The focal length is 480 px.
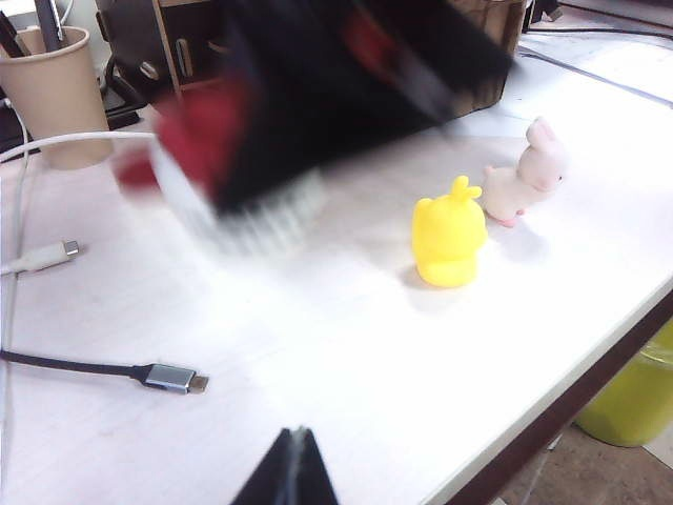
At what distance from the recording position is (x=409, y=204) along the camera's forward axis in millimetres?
345

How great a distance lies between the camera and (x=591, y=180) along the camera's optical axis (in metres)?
0.361

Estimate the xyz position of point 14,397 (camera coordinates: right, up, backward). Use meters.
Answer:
(-0.160, -0.069, -0.231)

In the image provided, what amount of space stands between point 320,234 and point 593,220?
0.185 metres

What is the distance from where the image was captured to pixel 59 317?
270mm

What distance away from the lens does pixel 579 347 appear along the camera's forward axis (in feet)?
0.800

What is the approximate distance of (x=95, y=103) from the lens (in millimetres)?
382

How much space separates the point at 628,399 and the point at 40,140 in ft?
3.300

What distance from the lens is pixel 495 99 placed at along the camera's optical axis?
462 millimetres

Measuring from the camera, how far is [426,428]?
213 mm

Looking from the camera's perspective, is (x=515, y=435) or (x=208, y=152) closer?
(x=208, y=152)

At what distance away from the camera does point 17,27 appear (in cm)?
44.0

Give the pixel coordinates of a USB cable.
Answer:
(159, 372)

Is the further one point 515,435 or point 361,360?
point 361,360

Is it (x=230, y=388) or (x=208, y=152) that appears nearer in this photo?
(x=208, y=152)

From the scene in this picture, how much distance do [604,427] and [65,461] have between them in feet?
3.390

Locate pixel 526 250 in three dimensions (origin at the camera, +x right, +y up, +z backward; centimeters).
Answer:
(11.4, 0.2, -30.2)

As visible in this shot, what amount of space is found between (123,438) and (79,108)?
0.271m
